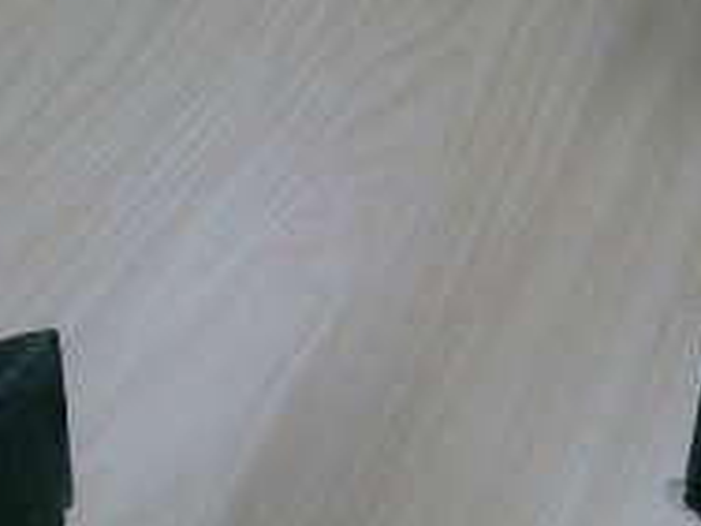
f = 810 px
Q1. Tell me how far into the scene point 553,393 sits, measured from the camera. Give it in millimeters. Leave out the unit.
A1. 246

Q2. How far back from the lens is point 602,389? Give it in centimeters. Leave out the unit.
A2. 24.9

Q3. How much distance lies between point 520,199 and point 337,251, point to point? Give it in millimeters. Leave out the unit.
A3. 69

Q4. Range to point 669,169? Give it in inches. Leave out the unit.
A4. 11.9

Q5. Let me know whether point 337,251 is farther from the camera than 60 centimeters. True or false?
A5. False

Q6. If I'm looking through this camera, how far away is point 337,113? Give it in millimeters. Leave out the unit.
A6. 297

